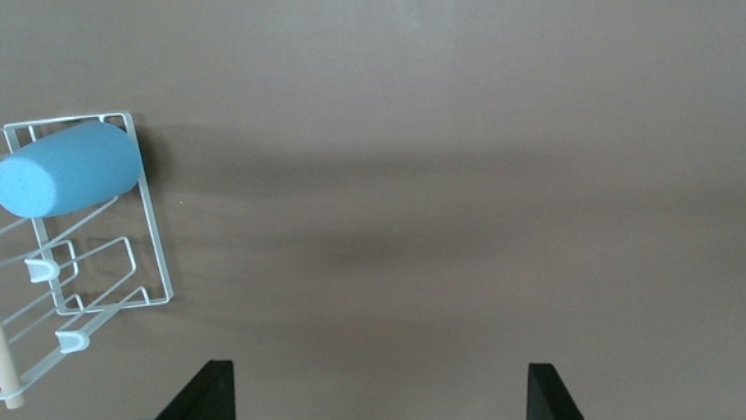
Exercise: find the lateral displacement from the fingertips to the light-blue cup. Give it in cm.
29.3 cm left
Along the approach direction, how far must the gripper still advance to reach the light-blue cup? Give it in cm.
about 29.3 cm
